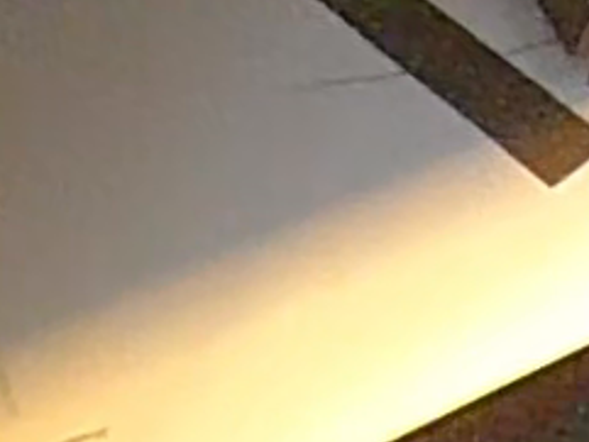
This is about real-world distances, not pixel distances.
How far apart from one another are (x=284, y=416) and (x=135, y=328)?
2.50 inches

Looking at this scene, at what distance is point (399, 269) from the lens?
0.492 metres

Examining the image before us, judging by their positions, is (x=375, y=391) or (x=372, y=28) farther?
(x=372, y=28)

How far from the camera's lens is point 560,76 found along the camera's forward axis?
529 mm

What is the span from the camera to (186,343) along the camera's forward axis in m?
0.489

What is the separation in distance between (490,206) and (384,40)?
0.083 metres

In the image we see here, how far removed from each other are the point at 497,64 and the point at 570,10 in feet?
0.111

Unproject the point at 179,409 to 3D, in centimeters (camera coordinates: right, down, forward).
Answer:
(-3.4, 5.6, 47.1)

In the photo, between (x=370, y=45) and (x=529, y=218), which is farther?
(x=370, y=45)

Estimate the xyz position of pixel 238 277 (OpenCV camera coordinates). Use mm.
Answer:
(-18, 18, 507)

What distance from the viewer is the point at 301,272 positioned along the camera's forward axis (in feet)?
1.642

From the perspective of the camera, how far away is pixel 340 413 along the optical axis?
0.456 m

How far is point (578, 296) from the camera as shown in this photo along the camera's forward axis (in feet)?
1.525

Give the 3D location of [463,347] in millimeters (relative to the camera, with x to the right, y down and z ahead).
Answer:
(50, 38, 461)

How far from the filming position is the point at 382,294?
1.598 feet

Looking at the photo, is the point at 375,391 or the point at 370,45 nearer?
the point at 375,391

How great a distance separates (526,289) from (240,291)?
92 millimetres

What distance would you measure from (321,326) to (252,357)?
0.075 feet

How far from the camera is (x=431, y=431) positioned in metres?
0.447

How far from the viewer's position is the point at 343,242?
50.9 centimetres

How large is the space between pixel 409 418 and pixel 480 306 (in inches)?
1.81
